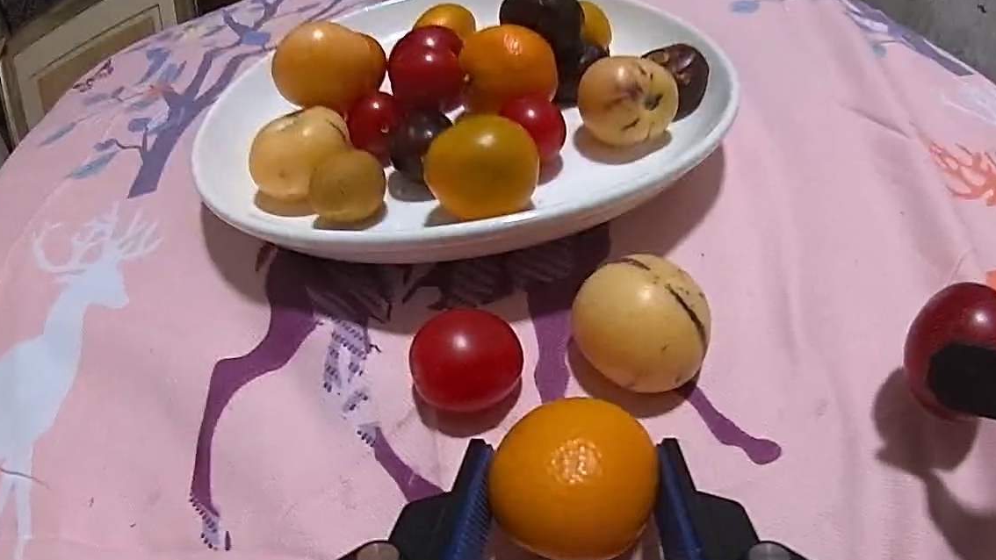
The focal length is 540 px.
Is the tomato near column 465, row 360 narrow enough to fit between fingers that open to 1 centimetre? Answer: No.
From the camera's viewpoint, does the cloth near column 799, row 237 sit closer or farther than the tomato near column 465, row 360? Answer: Farther.
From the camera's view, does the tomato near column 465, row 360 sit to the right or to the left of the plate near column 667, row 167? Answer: Left.
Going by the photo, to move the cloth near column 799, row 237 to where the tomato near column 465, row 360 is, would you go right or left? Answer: Left.
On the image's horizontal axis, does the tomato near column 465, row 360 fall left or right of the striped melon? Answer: Left.
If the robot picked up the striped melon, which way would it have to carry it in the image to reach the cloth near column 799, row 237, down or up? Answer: Up.
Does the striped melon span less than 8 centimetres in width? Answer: Yes.
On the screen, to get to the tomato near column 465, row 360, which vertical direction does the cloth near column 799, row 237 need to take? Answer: Down.
